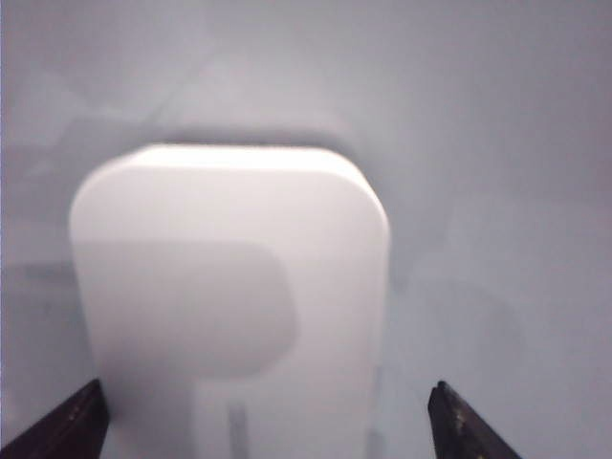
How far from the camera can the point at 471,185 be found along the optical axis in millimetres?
109

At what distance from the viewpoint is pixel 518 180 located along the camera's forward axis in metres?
0.110

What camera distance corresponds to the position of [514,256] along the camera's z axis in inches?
4.61

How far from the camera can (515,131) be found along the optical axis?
0.105 metres

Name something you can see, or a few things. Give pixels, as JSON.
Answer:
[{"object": "eraser", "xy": [229, 286]}]

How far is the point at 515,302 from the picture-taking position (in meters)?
0.122

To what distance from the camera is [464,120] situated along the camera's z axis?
103mm
